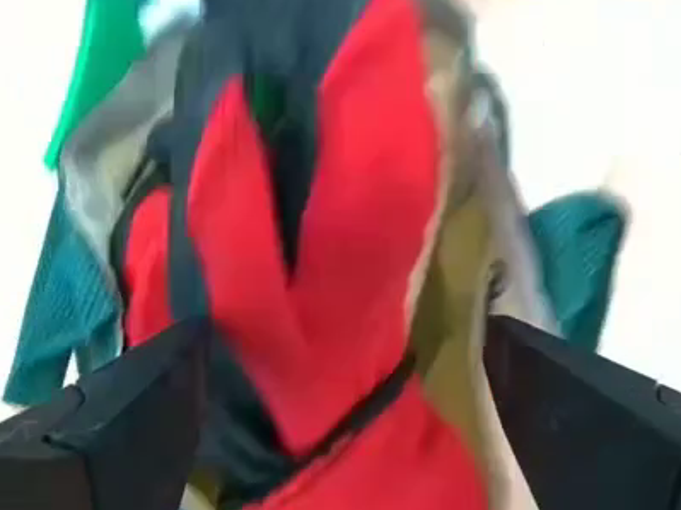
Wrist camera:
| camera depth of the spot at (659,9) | 34 cm |
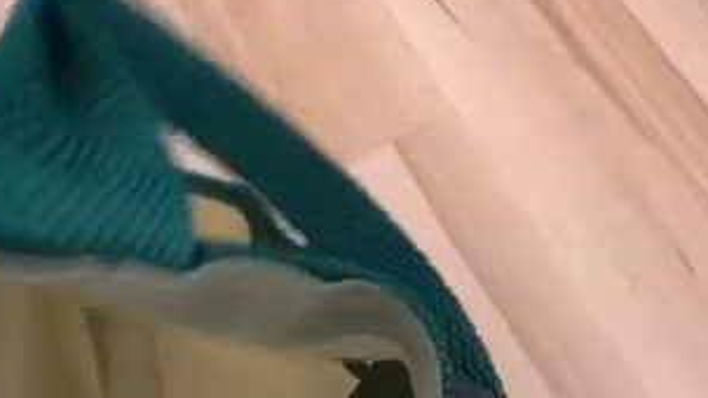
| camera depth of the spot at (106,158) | 13 cm |
